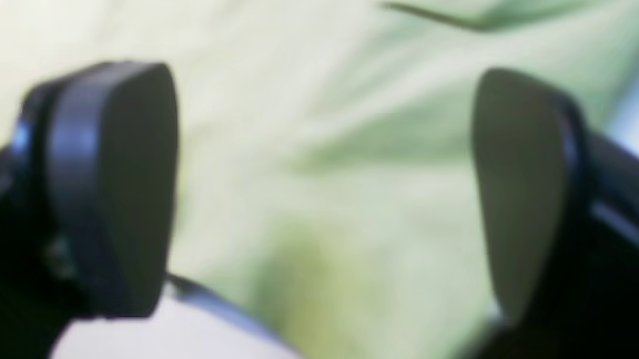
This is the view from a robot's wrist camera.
Judge whether the spot at pixel <383, 6> lies more than 6 in away from the camera. True or false?
=> true
What distance separates the spot at pixel <392, 58> from the camera? Round it.
=> 8 in
what's the real distance the sleeve cloth at <332, 92> to the spot at pixel <392, 58>
Round it.
=> 1 in
Along the viewing direction, how far away is the sleeve cloth at <332, 92>? Round it.
=> 9 in
how far away is the spot at pixel <48, 51> from the camera in this shot
Round it.
=> 18 in
Distance of the spot at pixel <454, 133> from the lens? Round it.
=> 7 in
When you look at this photo, can you tell me which of the two, the spot at pixel <438, 86> or the spot at pixel <336, 29>, is positioned farther away from the camera that took it?
=> the spot at pixel <336, 29>
